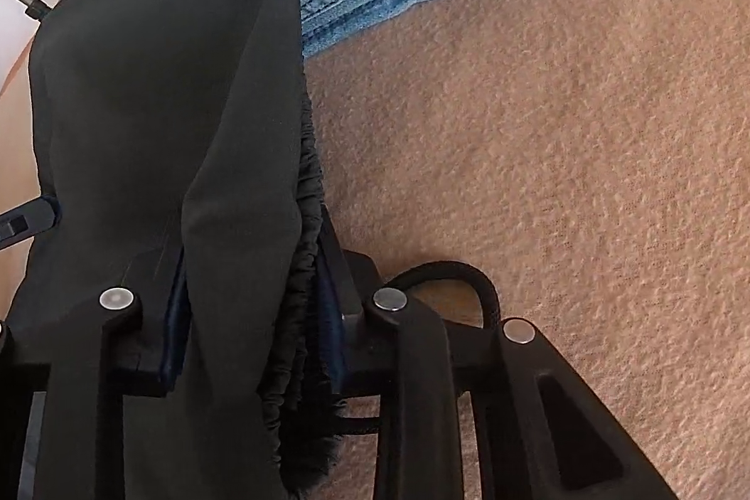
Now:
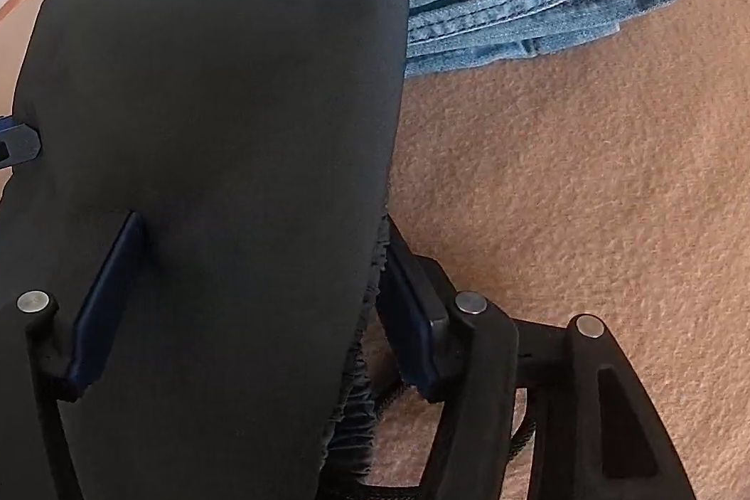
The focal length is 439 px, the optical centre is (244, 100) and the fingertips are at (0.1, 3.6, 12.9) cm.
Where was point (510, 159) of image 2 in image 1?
[435, 90]
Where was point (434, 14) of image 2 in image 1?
out of view
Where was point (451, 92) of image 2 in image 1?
[376, 44]
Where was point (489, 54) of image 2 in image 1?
[402, 1]
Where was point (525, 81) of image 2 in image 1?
[440, 17]
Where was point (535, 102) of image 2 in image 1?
[452, 33]
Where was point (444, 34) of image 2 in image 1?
out of view
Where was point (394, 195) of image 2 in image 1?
[338, 147]
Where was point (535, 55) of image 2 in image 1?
out of view
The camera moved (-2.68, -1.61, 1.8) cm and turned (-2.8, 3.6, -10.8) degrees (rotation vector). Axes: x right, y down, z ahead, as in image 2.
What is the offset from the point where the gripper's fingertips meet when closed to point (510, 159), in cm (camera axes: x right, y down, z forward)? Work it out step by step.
In image 1: (435, 90)
Lens distortion: too large to triangulate
Depth ≈ 10.9 cm
Right of the camera ≈ 7.7 cm
Down from the camera ≈ 1.7 cm
From the fingertips = (right, down, depth) - fingertips = (7.7, 1.7, 10.9) - (0.1, 3.6, 12.9) = (7.6, -1.9, -2.0) cm
Between the fingers? no
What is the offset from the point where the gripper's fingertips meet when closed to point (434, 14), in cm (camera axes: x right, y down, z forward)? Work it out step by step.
In image 1: out of view, so can't triangulate
Depth ≈ 11.4 cm
Right of the camera ≈ 5.4 cm
Down from the camera ≈ -2.4 cm
From the fingertips = (right, down, depth) - fingertips = (5.4, -2.4, 11.4) - (0.1, 3.6, 12.9) = (5.3, -6.0, -1.5) cm
Between the fingers? no
